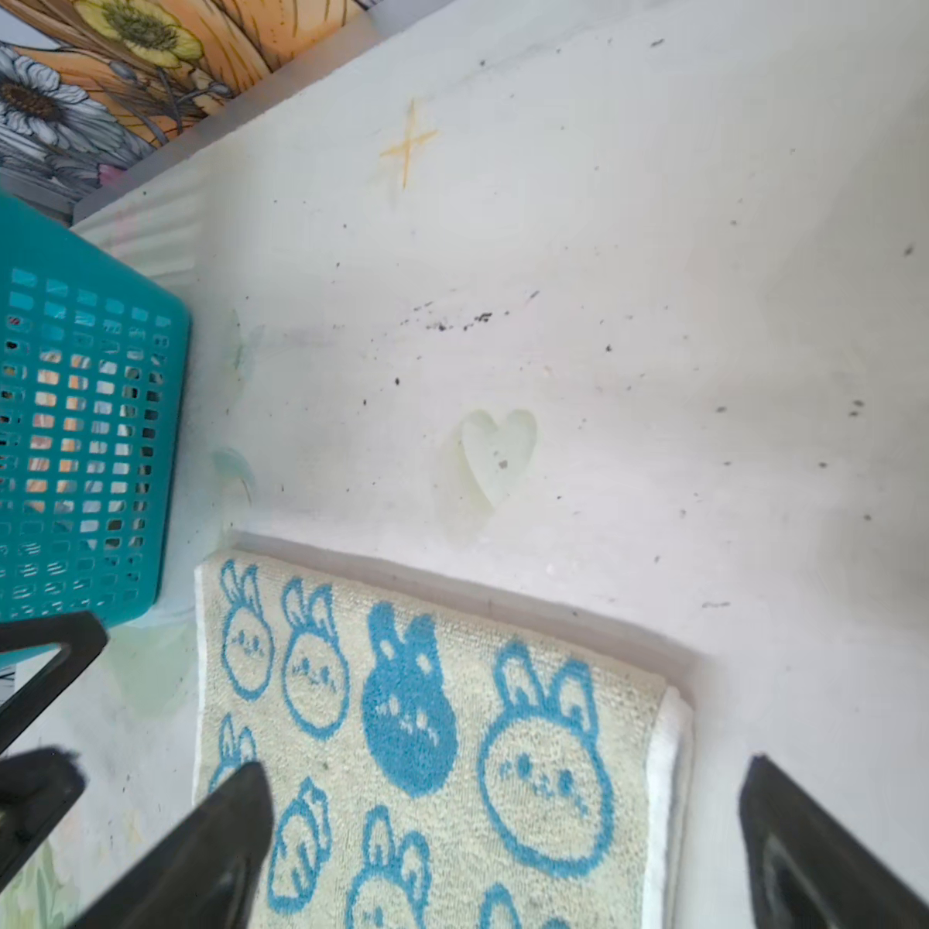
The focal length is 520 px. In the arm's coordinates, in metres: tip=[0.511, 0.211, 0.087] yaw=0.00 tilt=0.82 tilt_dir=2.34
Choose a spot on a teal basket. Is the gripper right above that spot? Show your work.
Teal basket: at (32, 378)
Where the gripper would land: (638, 700)
Gap right in the image ≈ -0.278 m
Gap up in the image ≈ 0.118 m
Image right, in the arm's axes = (cos(yaw), sin(yaw)) = (cos(0.00), sin(0.00)) = (1.000, 0.000)
Image up, in the arm's axes = (-sin(yaw), cos(yaw)) = (0.000, 1.000)
Move = gap right · image right + gap up · image up = -0.278 · (1.000, 0.000) + 0.118 · (0.000, 1.000) = (-0.278, 0.118) m
Goal = tip + move = (0.511, 0.211) + (-0.278, 0.118) = (0.233, 0.329) m
Length of the move = √((-0.278)² + 0.118²) = 0.302 m
Lined up (within 0.02 m)? 0.302 ≥ 0.02, so no
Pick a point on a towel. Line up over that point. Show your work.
Towel: at (475, 759)
Where the gripper would land: (638, 700)
Gap right in the image ≈ -0.064 m
Gap up in the image ≈ -0.030 m
Image right, in the arm's axes = (cos(yaw), sin(yaw)) = (cos(0.00), sin(0.00)) = (1.000, 0.000)
Image up, in the arm's axes = (-sin(yaw), cos(yaw)) = (0.000, 1.000)
Move = gap right · image right + gap up · image up = -0.064 · (1.000, 0.000) + (-0.030) · (0.000, 1.000) = (-0.064, -0.030) m
Goal = tip + move = (0.511, 0.211) + (-0.064, -0.030) = (0.447, 0.181) m
Length of the move = √((-0.064)² + (-0.030)²) = 0.071 m
Lined up already (within 0.02 m)? 0.071 ≥ 0.02, so no
